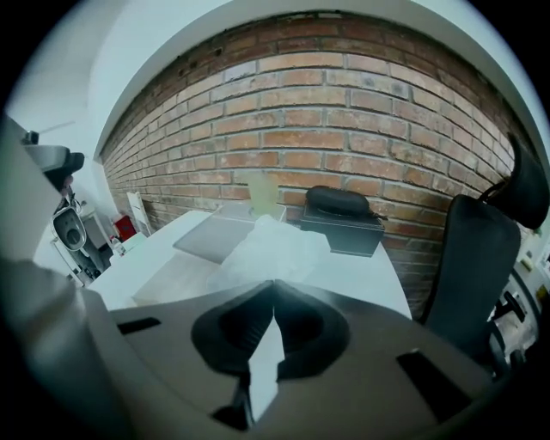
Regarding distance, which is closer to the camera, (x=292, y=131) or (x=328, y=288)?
(x=328, y=288)

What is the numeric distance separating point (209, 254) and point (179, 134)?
54.0 centimetres

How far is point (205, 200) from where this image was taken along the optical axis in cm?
52.8

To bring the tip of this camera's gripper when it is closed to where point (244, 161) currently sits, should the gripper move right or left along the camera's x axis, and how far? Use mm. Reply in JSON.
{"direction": "left", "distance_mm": 91}

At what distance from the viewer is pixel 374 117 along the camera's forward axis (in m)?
0.231

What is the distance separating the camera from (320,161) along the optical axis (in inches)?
13.02

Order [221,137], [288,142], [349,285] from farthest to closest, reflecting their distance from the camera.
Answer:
[221,137]
[288,142]
[349,285]

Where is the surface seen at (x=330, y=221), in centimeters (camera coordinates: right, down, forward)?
(12.8, 0.5, 28.3)

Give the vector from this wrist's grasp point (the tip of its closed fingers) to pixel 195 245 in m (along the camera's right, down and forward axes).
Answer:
(-0.151, 0.000, 0.127)

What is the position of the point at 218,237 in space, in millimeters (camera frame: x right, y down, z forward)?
(-117, 39, 257)

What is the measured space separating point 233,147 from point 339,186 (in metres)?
0.356

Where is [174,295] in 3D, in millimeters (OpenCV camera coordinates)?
(-212, 163, 212)

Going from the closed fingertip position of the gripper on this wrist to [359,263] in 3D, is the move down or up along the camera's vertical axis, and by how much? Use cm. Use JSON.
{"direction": "down", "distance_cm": 5.7}

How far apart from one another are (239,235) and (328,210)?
0.219m

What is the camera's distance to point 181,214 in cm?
63.5

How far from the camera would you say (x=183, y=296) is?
8.39 inches

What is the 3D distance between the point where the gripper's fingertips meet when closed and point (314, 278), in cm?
19.5

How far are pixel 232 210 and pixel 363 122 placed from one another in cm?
43.2

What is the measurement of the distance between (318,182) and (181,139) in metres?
0.561

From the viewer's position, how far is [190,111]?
35.1 cm

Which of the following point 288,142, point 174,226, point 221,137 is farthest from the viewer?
point 174,226

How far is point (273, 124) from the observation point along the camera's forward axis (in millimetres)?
318

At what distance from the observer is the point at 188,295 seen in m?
0.216

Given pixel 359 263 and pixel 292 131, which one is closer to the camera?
pixel 359 263

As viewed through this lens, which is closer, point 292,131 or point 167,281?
point 167,281

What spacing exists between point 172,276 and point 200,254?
133 mm

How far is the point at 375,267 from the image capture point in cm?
26.0
